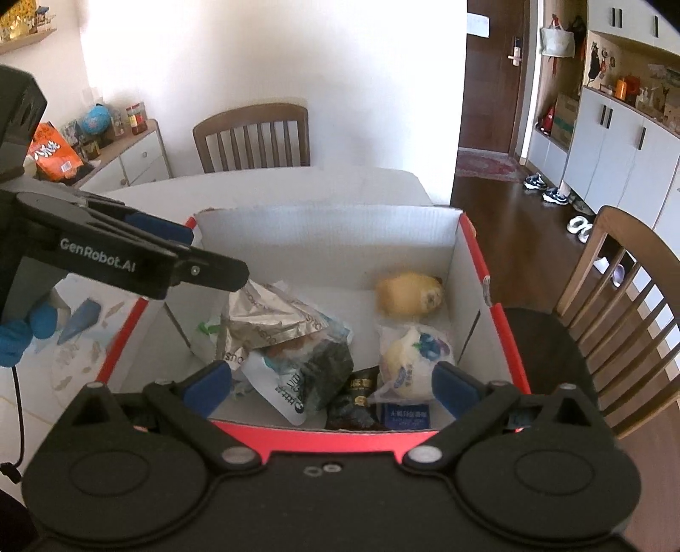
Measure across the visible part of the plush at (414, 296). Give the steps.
Real size ≈ 7.3 cm
Edges: (375, 296), (444, 296)
Size in the image = 444 - 375 = 69 px
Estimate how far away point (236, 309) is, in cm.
24.1
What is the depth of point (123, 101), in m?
1.02
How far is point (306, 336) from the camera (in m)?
0.26
